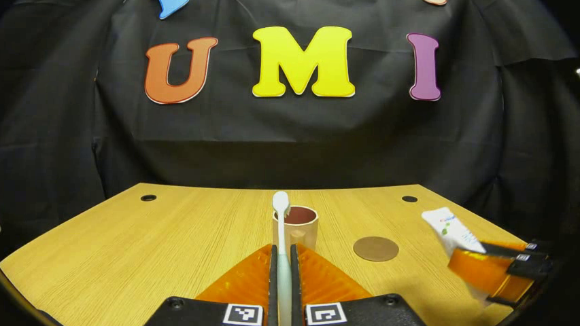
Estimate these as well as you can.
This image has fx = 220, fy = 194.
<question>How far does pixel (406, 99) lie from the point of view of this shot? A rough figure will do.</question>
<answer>65 cm</answer>
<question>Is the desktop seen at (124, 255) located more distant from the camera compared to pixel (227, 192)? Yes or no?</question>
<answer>no</answer>
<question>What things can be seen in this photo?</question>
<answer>Toothbrush, cup, toothpaste tube, round coaster, grippers, table, colourful letters, black cloth</answer>
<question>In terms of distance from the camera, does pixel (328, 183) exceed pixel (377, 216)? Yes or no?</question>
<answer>yes</answer>
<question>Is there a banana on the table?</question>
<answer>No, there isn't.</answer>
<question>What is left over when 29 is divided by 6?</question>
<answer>The remainder is 5.</answer>
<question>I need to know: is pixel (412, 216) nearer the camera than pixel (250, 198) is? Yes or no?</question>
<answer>yes</answer>
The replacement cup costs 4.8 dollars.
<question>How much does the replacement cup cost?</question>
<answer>4.8 dollars</answer>
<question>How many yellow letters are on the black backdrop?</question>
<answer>There is one yellow letter.</answer>
